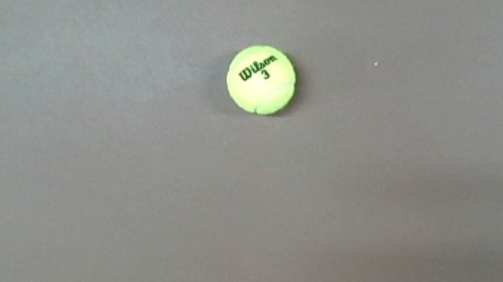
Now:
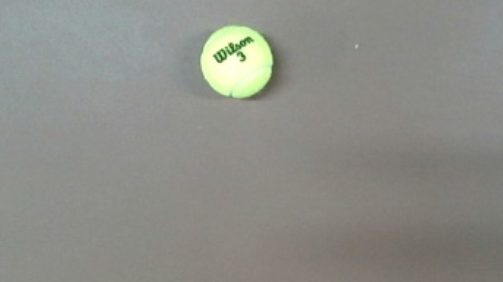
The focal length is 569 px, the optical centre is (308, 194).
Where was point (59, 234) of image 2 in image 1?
[91, 246]
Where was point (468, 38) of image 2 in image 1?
[485, 54]
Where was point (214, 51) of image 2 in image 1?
[239, 70]
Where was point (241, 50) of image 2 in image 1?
[266, 68]
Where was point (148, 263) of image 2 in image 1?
[175, 275]
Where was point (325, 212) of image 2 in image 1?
[346, 224]
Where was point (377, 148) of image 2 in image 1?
[397, 161]
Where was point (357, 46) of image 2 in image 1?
[376, 63]
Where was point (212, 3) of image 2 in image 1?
[237, 25]
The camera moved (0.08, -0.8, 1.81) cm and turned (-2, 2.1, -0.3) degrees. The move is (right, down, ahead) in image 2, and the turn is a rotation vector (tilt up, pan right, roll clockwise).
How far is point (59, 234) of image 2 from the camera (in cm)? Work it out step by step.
Match in image 1: (91, 246)
Lens distortion: small
Corrected for the turn = (91, 246) rotated by (2, -2.1, 0.3) degrees = (67, 225)
Disparity in y = 225 - 234 = -9 px, too small to triangulate
Estimated depth: about 60.6 cm
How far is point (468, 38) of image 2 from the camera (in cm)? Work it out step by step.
Match in image 1: (485, 54)
Lens distortion: small
Corrected for the turn = (485, 54) rotated by (2, -2.1, 0.3) degrees = (465, 35)
Disparity in x = 465 - 468 = -3 px, too small to triangulate
Estimated depth: about 59.1 cm
